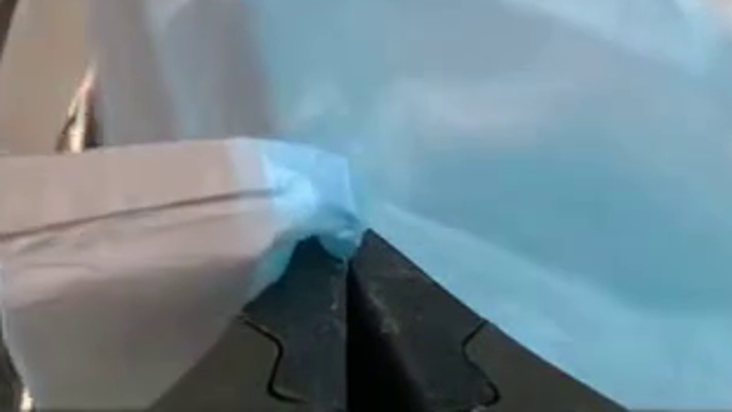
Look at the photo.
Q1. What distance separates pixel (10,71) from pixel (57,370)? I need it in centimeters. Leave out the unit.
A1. 218.0

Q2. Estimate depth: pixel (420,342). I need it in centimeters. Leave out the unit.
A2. 7.4

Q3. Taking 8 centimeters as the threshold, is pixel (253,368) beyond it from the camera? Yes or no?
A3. no

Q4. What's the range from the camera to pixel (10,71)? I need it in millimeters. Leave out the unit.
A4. 2019

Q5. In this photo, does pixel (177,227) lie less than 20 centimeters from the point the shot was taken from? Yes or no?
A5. yes

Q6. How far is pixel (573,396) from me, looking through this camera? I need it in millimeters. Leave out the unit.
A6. 65

